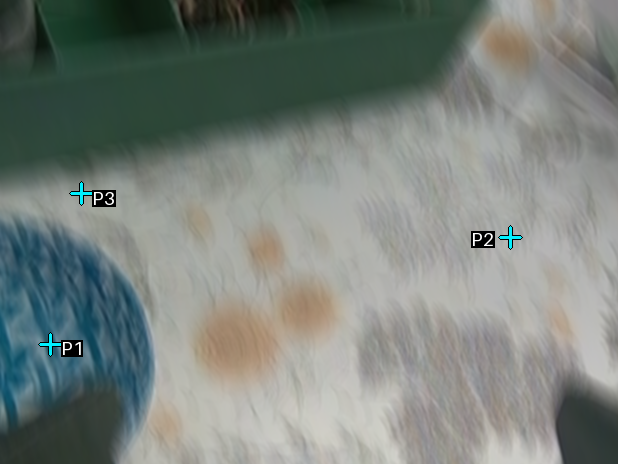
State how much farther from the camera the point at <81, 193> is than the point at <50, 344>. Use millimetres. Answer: 58
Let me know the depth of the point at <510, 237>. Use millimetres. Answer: 426
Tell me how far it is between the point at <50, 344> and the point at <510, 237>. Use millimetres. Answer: 253
